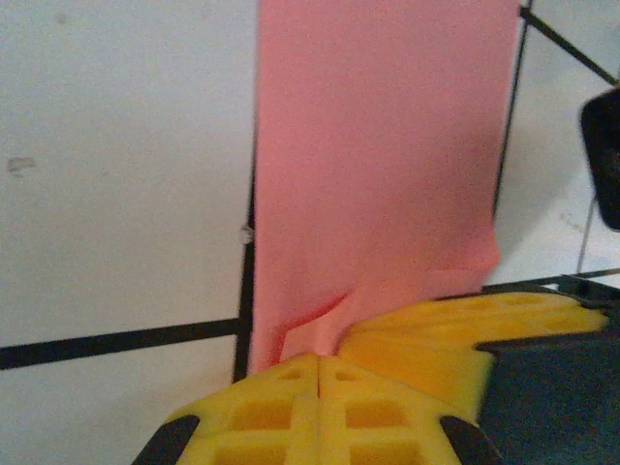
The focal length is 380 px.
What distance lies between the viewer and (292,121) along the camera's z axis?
0.085m

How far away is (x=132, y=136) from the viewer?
0.067m

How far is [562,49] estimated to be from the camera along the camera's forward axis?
0.500ft

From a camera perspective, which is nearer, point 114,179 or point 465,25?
point 114,179

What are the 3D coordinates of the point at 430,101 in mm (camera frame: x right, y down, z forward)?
(36, -39, 111)

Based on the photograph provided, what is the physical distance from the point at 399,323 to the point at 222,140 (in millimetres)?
67

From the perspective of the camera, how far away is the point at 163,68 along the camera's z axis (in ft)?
0.222

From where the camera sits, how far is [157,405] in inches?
3.08

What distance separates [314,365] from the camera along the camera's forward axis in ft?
0.274

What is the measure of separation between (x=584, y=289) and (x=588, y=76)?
0.102 m

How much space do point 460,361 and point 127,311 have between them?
6.7cm

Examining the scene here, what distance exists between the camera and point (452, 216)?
0.419 feet

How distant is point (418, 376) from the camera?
0.086m

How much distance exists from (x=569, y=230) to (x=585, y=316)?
0.389 ft

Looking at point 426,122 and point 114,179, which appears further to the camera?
point 426,122

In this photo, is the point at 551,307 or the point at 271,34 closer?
the point at 271,34

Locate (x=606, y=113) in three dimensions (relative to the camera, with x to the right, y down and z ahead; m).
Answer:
(0.086, -0.035, 0.109)

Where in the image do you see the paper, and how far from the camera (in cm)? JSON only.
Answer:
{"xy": [378, 155], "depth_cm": 10.2}
